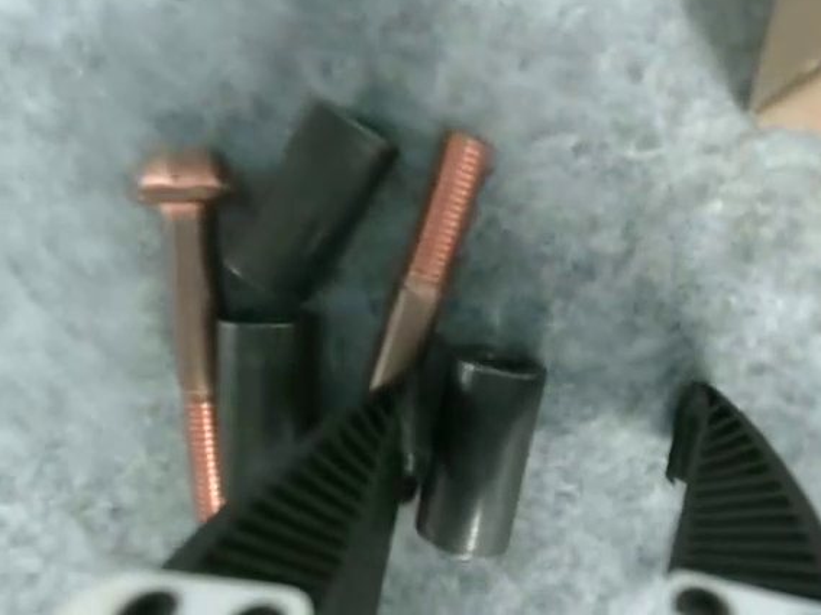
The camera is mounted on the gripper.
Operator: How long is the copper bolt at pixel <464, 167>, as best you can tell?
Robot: Somewhere around 4.4 centimetres.
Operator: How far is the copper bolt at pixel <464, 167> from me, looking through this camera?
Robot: Its depth is about 11.1 centimetres.
